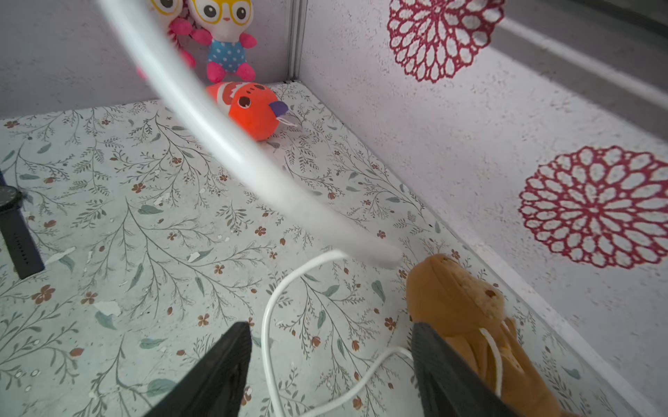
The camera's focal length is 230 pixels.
Give the along-axis distance from the fingertip plane to the orange plush fish. Use millimetres. Reply in plain English.
Answer:
397 mm.
hmm, the orange plush fish... left of my hand or right? Reply in plain English.
Answer:
Confirmed: left.
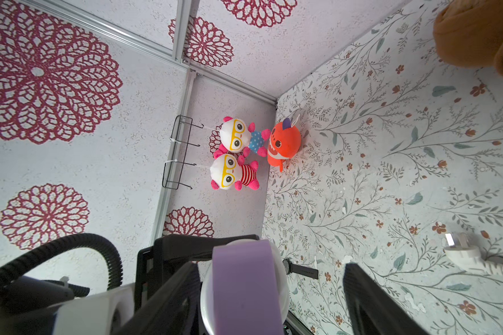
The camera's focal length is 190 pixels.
Give the along-axis distance from the fingertip plane to the brown plush toy. Use millimetres. Reply in plain English.
Answer:
211 mm.
hmm, the white plug... left of my hand or right? Reply in plain English.
Answer:
Confirmed: right.
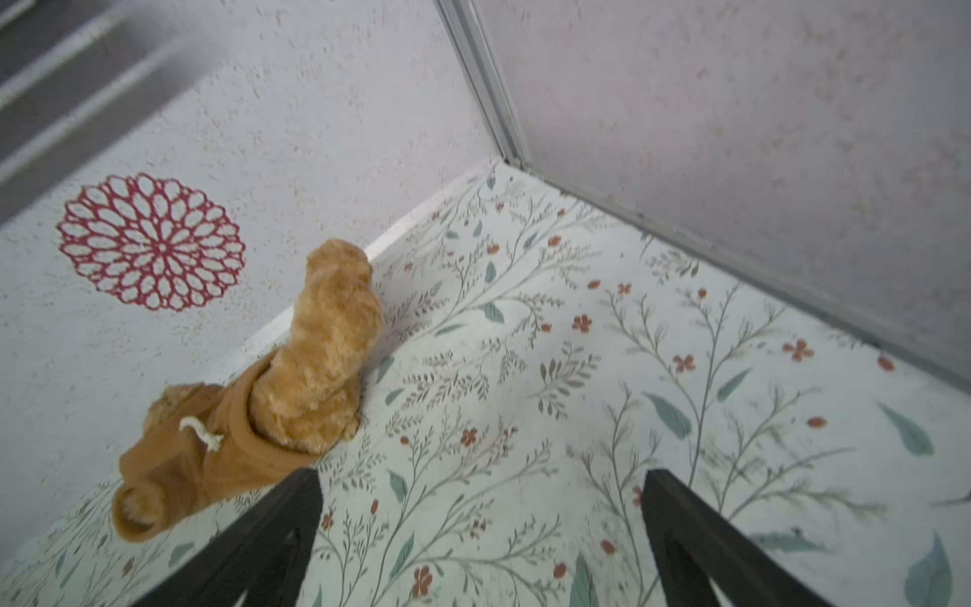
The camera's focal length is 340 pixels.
Give the along-axis distance from the fingertip plane to the brown plush toy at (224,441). Use millimetres. Reply in plain English.
Answer:
126 mm.
hmm, the brown plush toy... left of my hand or right? Reply in plain English.
Answer:
Confirmed: left.
